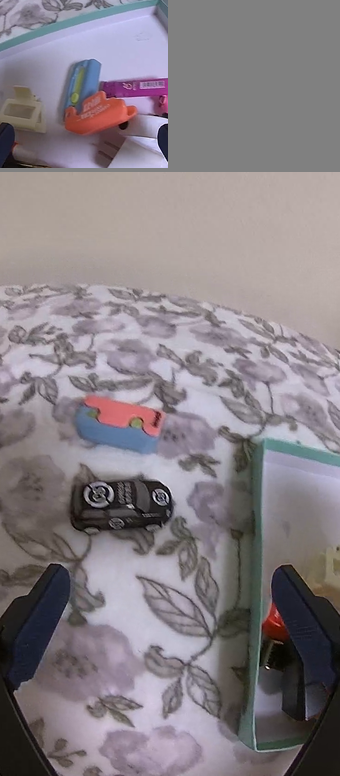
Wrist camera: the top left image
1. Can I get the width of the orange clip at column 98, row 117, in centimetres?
3.3
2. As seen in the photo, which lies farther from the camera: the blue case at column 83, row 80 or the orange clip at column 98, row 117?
blue case
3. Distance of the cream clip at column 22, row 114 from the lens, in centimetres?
17.9
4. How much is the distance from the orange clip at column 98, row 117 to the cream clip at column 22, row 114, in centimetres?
8.8
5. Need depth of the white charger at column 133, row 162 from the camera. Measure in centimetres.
13.7
